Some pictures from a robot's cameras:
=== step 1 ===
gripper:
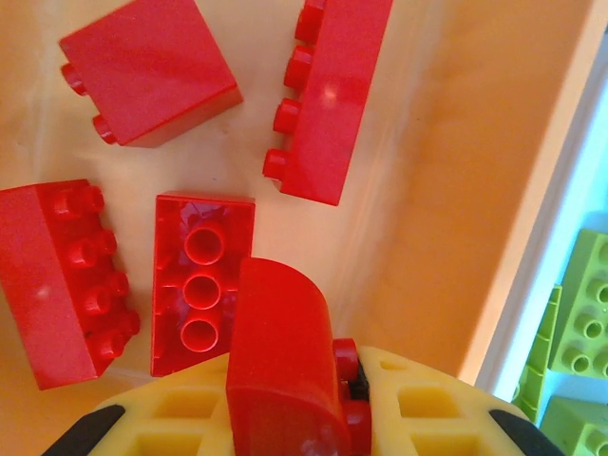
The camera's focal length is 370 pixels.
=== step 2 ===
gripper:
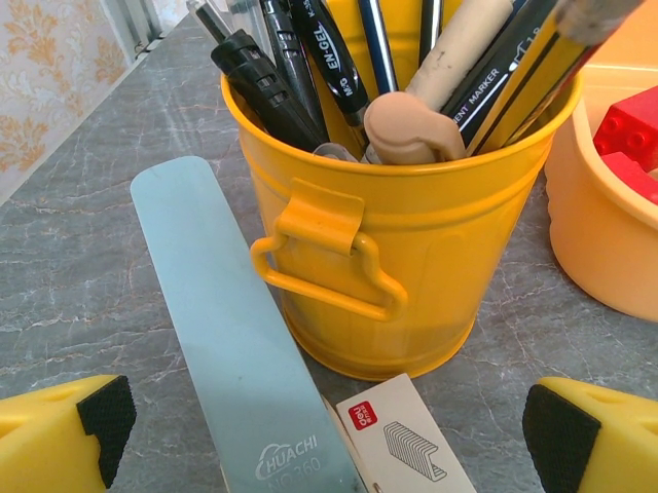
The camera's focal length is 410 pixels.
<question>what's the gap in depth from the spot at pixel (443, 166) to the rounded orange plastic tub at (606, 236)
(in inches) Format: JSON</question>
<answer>{"result_in": 2.9}</answer>
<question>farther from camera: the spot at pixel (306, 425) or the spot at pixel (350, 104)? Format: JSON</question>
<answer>{"result": "spot at pixel (350, 104)"}</answer>
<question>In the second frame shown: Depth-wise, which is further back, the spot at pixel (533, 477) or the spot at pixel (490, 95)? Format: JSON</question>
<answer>{"result": "spot at pixel (533, 477)"}</answer>
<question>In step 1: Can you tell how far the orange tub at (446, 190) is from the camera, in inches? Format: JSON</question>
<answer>{"result_in": 4.9}</answer>
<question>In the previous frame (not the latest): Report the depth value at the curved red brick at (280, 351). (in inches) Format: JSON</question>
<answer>{"result_in": 2.5}</answer>
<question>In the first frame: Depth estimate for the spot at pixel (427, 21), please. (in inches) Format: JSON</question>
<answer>{"result_in": 5.4}</answer>
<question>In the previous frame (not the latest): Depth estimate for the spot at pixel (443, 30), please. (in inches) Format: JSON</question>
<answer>{"result_in": 5.4}</answer>
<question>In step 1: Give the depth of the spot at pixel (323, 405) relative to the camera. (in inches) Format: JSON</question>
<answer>{"result_in": 2.3}</answer>
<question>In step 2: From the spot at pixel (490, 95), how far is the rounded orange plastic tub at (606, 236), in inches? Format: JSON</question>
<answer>{"result_in": 3.5}</answer>
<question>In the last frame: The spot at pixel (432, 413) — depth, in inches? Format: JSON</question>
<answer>{"result_in": 6.2}</answer>
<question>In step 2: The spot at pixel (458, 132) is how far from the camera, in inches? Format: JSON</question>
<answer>{"result_in": 3.0}</answer>
